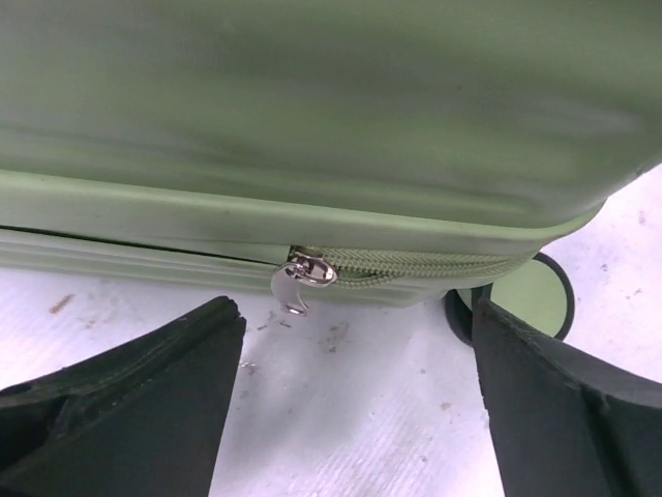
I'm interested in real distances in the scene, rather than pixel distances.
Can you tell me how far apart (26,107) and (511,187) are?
0.10 m

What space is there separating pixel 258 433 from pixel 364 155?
181mm

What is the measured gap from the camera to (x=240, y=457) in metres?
0.23

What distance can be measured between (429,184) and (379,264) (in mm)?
37

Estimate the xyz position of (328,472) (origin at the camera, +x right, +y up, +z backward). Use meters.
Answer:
(-0.001, -0.115, -0.229)

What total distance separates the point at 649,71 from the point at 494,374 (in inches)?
3.08

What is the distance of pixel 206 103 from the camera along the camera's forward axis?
8.5 centimetres

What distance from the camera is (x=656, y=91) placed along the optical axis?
0.07 m

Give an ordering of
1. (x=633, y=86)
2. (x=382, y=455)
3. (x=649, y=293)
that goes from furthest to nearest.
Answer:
(x=649, y=293) > (x=382, y=455) > (x=633, y=86)

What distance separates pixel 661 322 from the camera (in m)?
0.28

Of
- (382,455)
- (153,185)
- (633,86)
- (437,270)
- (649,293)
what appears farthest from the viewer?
(649,293)

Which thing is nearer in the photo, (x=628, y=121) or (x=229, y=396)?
(x=628, y=121)

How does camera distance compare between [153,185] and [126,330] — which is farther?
[126,330]

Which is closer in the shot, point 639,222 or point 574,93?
point 574,93

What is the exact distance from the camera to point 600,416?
0.199 feet

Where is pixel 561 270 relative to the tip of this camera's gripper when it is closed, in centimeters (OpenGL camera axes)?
(11.6, 0.7, -8.1)

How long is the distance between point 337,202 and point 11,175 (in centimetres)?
7.8

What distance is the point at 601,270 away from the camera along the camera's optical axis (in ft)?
0.95

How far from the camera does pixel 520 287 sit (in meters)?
0.22

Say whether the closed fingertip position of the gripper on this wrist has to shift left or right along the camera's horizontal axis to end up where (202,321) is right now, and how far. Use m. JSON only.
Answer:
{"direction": "left", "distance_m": 0.041}

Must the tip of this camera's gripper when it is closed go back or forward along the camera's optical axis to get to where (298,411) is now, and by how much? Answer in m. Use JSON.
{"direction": "forward", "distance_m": 0.087}

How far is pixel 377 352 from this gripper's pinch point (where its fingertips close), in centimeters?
11.1

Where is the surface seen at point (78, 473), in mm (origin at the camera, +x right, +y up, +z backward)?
(-39, -35, -71)

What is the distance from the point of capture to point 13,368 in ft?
0.73

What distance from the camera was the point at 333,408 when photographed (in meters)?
0.24

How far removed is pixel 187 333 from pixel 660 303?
12.54 inches

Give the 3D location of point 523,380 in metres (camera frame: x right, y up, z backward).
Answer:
(0.042, -0.029, -0.093)
